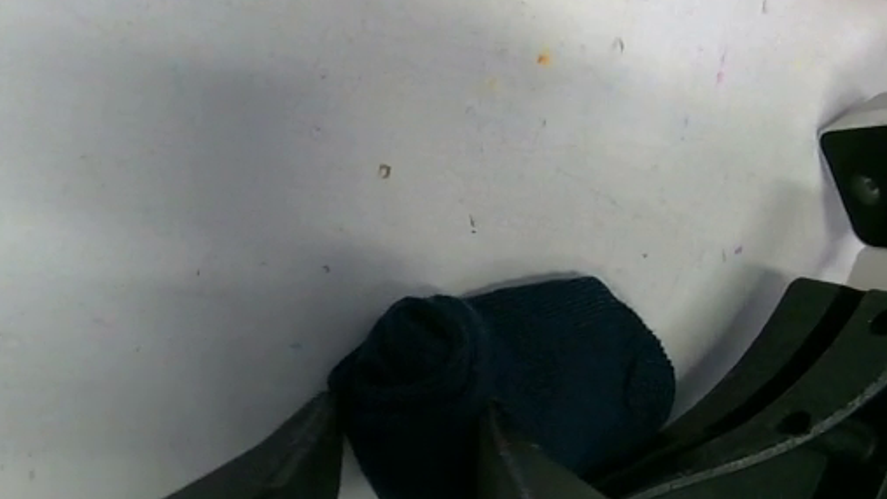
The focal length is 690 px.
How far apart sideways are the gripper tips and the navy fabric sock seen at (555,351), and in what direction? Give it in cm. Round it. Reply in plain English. About 4 centimeters right.
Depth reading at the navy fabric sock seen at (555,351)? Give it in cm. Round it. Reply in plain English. I'd say 17 centimeters.
